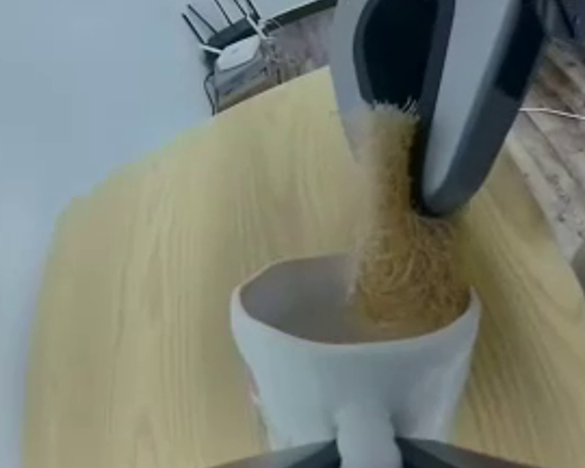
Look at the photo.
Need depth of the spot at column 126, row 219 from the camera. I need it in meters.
0.433
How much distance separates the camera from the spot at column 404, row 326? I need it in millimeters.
121
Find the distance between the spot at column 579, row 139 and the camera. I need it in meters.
0.847
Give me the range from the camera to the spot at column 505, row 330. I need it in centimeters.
16.2
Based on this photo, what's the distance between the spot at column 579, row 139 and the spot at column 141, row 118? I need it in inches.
54.5
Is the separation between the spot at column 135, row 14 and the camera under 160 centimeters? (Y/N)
Y
